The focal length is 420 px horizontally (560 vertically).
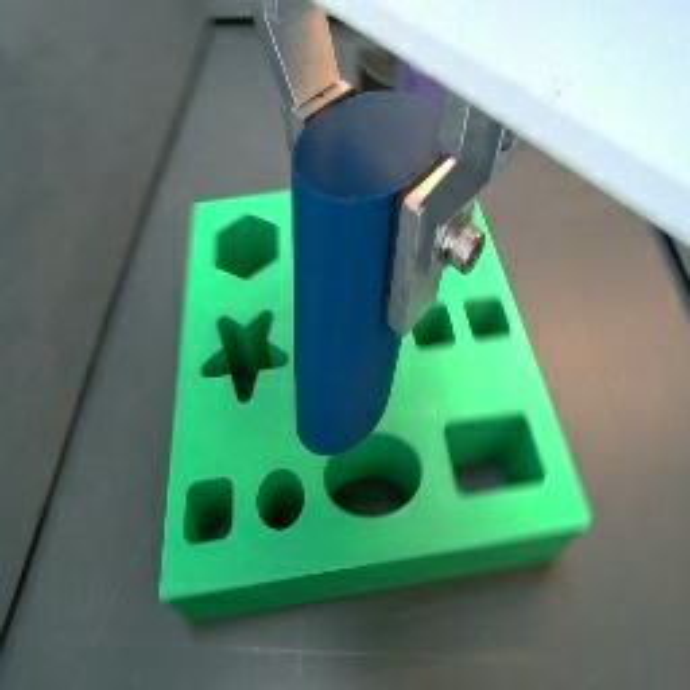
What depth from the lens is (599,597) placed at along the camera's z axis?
255mm

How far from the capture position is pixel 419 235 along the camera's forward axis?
11.7 centimetres

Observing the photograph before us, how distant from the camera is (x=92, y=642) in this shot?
24.9cm

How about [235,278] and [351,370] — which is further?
[235,278]

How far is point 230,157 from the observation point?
1.490 ft

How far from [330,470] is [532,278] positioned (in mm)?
233

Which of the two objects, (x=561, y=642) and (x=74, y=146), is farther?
(x=74, y=146)

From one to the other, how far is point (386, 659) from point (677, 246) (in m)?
0.37

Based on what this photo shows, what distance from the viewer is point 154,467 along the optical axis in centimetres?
29.7

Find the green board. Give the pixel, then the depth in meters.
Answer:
[297,556], 0.221 meters

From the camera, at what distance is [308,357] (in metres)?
0.16

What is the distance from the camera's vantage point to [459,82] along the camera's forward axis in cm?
8.1

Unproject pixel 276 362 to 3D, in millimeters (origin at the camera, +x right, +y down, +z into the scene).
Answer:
(-42, 7, 292)

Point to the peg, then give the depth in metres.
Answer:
[346, 297], 0.141 metres

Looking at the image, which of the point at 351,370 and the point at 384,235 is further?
the point at 351,370

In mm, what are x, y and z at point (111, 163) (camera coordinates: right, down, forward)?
(-214, -132, 398)

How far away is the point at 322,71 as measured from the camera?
0.446ft

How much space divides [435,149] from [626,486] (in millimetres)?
258

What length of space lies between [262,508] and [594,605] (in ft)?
0.67
